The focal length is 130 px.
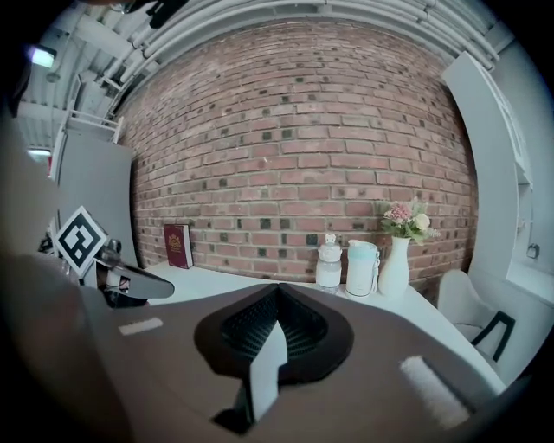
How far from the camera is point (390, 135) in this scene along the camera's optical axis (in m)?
0.372

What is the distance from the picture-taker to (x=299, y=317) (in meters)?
0.075

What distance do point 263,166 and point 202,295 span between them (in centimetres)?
52.0

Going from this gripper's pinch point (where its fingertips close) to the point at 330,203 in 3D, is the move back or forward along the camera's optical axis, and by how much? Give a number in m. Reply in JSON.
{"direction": "forward", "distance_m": 0.342}

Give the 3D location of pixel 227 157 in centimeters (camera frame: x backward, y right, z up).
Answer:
(-49.8, -22.1, 26.4)

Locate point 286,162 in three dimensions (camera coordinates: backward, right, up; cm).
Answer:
(-46.0, 2.6, 21.3)

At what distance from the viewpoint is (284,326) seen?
0.303ft

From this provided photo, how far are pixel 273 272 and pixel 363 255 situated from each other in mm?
340

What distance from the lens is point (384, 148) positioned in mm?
386

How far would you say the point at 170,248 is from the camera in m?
0.545

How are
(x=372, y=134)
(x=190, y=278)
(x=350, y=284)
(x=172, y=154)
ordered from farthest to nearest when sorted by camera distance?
(x=172, y=154) > (x=190, y=278) > (x=372, y=134) > (x=350, y=284)

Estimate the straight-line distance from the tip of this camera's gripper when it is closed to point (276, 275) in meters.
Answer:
0.441

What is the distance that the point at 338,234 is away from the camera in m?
0.454

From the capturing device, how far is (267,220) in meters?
0.496

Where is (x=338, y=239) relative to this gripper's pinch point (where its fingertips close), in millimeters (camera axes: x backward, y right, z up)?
(-348, 224, -18)

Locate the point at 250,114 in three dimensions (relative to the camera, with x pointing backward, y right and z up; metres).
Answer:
(-0.462, -0.124, 0.449)

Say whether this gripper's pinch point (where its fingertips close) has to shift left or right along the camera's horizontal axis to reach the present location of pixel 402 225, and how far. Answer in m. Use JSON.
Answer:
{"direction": "right", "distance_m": 0.338}

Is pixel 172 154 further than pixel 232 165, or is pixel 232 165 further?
pixel 172 154

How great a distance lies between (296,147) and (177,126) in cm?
69.2

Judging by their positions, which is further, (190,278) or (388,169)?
(190,278)

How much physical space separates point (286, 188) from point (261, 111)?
0.355m

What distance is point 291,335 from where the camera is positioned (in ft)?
0.271

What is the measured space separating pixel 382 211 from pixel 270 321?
51.8 centimetres

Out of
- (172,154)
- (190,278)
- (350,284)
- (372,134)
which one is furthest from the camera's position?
(172,154)

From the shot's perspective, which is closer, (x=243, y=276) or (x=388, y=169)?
(x=388, y=169)

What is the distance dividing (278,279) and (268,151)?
1.680ft

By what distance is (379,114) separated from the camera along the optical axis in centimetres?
36.9
